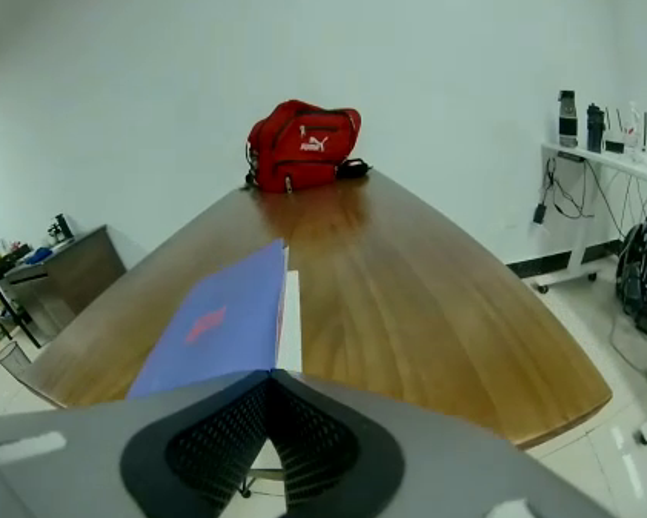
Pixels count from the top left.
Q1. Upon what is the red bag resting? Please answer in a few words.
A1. On the brown wooden table

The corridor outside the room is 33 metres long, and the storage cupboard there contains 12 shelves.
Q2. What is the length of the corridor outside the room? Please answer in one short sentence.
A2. The corridor is 33 metres long.

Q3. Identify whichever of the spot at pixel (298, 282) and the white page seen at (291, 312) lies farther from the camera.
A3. the spot at pixel (298, 282)

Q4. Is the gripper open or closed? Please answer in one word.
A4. Closed

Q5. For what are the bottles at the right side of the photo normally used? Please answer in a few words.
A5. Holding drinks

